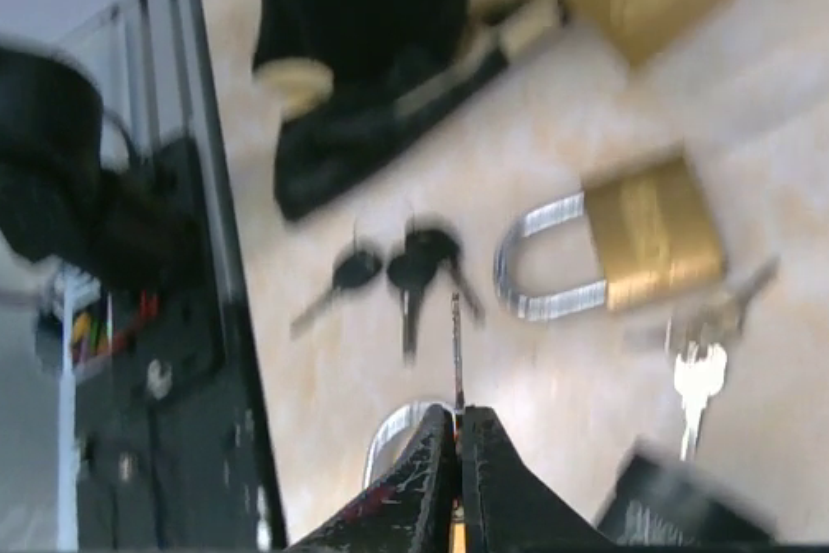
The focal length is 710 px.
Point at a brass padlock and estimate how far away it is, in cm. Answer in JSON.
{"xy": [657, 242], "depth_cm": 30.6}
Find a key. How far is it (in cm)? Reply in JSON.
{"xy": [361, 262], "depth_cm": 37.9}
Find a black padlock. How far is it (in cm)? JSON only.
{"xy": [666, 509], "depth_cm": 24.7}
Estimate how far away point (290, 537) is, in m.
0.33
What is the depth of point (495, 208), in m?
0.36
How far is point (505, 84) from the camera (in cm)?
39.9
